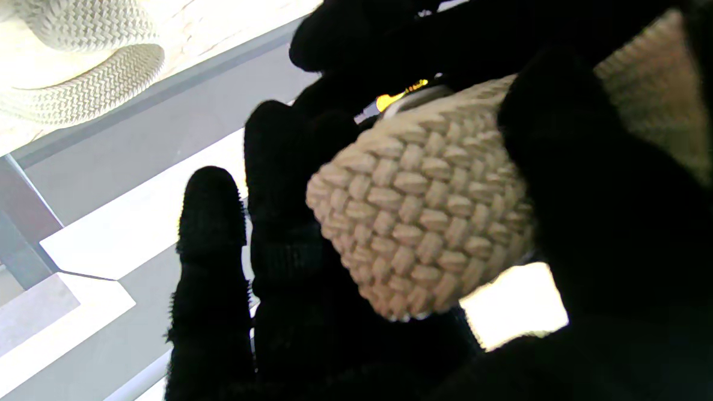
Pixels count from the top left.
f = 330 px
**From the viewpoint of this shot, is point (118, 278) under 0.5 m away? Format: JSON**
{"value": true}

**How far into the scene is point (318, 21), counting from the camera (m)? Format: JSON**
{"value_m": 0.104}

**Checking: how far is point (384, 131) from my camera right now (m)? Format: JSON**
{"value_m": 0.069}

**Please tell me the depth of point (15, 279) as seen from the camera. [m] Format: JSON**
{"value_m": 0.301}

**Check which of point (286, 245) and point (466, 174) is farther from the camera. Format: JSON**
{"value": "point (286, 245)"}

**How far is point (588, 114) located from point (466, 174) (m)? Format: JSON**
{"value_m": 0.025}

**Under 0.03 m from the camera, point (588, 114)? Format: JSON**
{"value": false}

